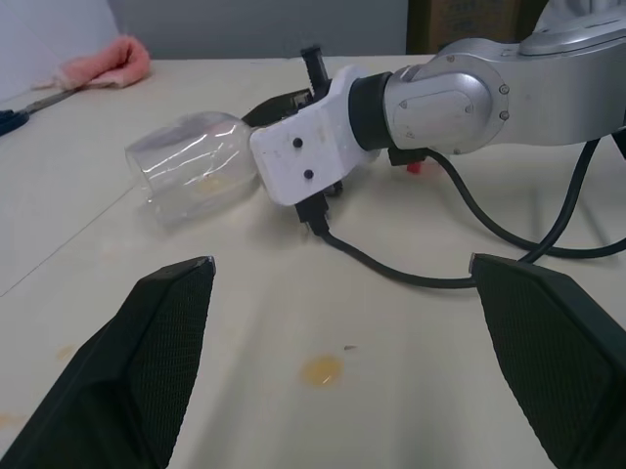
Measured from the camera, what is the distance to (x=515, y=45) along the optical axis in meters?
0.196

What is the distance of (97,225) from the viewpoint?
11.65 inches

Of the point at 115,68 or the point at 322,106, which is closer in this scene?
the point at 322,106

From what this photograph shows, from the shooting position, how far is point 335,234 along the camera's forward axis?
25.9 centimetres

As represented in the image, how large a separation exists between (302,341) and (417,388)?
0.196 feet

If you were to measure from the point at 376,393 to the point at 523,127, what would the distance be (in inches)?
6.07

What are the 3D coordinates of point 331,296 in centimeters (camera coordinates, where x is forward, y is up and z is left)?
(22.0, -3.4, -1.2)

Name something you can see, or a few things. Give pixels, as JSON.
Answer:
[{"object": "wine glass", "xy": [191, 170]}]

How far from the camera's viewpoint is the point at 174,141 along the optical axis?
0.262m

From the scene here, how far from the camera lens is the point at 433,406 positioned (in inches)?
6.50

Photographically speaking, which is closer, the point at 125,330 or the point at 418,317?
the point at 125,330

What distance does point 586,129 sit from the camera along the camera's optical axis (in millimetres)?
189

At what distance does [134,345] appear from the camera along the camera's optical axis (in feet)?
0.204

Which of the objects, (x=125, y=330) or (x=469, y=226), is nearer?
(x=125, y=330)

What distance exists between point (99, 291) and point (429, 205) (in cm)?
22.5

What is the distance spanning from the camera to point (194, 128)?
0.269m

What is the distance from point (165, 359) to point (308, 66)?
0.696 feet

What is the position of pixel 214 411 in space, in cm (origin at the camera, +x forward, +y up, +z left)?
(17.3, -7.9, 4.3)
